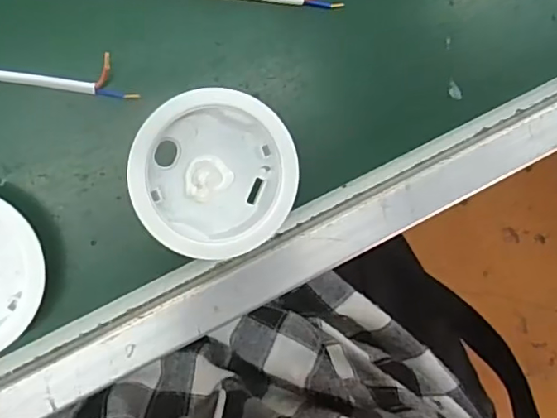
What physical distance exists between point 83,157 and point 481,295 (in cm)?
105.0

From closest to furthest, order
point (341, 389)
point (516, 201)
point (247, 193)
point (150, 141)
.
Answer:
point (150, 141) < point (247, 193) < point (341, 389) < point (516, 201)

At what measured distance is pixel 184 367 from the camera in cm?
39.7

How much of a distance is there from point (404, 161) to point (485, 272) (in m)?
0.955

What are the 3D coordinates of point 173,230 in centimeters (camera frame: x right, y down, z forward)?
(-4.5, 0.9, 24.4)

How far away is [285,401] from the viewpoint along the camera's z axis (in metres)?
0.386

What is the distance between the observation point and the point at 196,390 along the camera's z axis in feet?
1.273

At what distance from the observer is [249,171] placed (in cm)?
26.8

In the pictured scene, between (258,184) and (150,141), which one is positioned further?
(258,184)

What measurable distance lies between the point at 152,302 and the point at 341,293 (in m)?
0.162

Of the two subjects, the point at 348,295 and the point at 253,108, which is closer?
the point at 253,108

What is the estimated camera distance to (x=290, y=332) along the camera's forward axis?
0.385 metres

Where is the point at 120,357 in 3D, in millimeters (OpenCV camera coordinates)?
(-71, 66, 257)

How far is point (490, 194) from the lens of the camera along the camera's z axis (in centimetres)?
113.0

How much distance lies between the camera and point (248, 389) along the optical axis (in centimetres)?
39.9

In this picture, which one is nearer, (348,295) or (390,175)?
(390,175)

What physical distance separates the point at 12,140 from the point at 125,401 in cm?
20.7

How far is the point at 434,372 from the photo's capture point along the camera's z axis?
1.286 feet

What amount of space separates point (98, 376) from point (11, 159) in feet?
0.343

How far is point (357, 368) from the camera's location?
14.86 inches

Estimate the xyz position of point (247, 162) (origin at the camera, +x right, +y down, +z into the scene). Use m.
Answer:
(-0.015, -0.022, 0.267)

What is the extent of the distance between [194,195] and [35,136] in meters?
0.077

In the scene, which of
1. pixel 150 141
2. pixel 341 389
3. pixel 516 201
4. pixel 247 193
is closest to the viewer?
pixel 150 141
